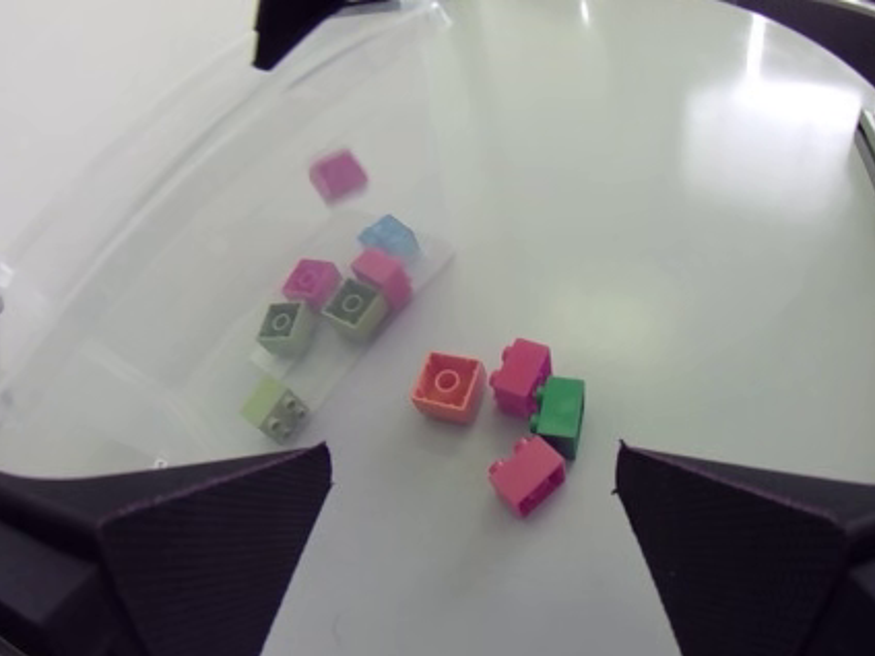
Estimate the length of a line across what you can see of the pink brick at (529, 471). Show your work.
Actual span ~ 3.1 cm
Edge pixels: (502, 496), (552, 451)
Span in the image = sqrt((552 - 502)**2 + (496 - 451)**2) = 67 px
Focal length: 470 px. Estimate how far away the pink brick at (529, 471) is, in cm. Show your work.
Distance = focal length * actual span / span in the image = 470 * 3.1 / 67 = 21.7 cm
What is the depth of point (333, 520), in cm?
24.2
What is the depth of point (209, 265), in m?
0.169
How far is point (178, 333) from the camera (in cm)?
17.2
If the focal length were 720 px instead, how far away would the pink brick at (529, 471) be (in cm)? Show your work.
Distance = focal length * actual span / span in the image = 720 * 3.1 / 67 = 33.3 cm
